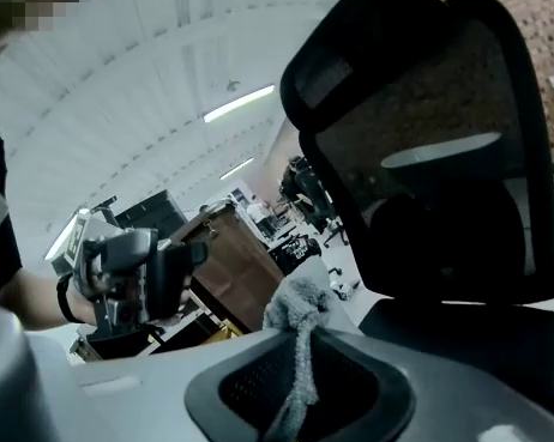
(1) Is the gap between the camera and the point at 371,103 smaller than 17 cm?
Solution: No
(2) Next, the distance between the point at 204,255 and the point at 266,278. In centimetres, please.
Solution: The point at 204,255 and the point at 266,278 sit about 56.0 cm from each other.
(3) the depth at the point at 266,278? In centimetres, please.
Solution: The depth at the point at 266,278 is 73.3 cm.
